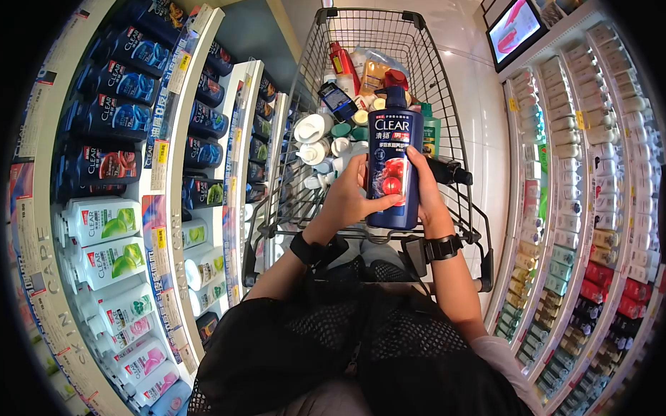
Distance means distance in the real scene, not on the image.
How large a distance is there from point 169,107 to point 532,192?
1.77 metres

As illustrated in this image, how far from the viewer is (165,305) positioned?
0.33 m

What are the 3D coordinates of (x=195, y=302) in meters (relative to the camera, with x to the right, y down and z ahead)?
(-0.392, 0.261, 0.489)

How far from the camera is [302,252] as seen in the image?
319mm

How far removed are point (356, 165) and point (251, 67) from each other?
23.40 inches

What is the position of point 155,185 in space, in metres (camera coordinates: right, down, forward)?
(-0.339, -0.046, 0.315)

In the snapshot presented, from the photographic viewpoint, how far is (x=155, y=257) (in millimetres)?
321

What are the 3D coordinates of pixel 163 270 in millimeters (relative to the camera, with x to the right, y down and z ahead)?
(-349, 123, 336)

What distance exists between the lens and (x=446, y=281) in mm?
313

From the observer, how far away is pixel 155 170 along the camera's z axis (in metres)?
0.31

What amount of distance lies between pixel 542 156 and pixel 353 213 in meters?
1.66

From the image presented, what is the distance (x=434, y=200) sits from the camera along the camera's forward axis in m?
0.31

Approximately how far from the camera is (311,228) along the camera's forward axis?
0.33m

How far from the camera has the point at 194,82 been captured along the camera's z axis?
0.34 m

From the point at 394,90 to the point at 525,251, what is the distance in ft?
4.75

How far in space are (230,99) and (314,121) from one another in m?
0.35

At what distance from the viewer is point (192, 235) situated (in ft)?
1.91

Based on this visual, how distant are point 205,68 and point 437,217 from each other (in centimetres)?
78.6
